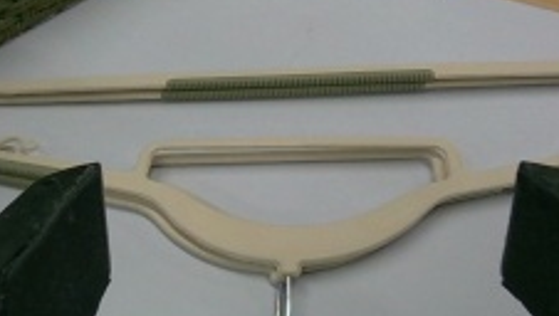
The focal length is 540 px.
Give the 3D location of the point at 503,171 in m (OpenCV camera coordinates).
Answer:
(0.103, 0.006, 0.251)

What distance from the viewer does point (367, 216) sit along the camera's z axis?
239 mm

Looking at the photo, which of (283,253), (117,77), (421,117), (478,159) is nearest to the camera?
(283,253)

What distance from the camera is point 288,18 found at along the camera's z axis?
36.8 centimetres

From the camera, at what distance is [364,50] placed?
1.100 feet

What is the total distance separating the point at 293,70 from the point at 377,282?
14.0 cm

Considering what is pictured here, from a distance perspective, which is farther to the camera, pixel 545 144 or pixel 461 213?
pixel 545 144

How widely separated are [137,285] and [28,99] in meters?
0.159

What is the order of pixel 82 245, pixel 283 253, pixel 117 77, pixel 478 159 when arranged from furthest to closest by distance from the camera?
pixel 117 77
pixel 478 159
pixel 283 253
pixel 82 245

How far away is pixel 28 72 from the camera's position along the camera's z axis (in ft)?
1.135

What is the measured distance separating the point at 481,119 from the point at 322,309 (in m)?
0.138

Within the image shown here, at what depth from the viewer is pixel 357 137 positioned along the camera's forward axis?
0.910 feet

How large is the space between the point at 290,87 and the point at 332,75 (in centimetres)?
2.5

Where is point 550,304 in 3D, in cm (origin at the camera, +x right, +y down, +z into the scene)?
(4.5, 2.4, 9.0)

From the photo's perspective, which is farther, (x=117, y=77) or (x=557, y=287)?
(x=117, y=77)

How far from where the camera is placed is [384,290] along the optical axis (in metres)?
0.219

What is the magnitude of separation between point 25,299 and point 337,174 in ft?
0.679

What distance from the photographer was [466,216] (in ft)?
0.795

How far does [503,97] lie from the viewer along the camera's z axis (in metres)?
0.295

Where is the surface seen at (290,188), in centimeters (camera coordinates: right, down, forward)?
(0.5, 1.5, 26.1)

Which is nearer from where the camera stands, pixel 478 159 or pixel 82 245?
pixel 82 245

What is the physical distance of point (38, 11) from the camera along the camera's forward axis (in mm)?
380

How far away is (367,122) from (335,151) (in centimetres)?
3.1
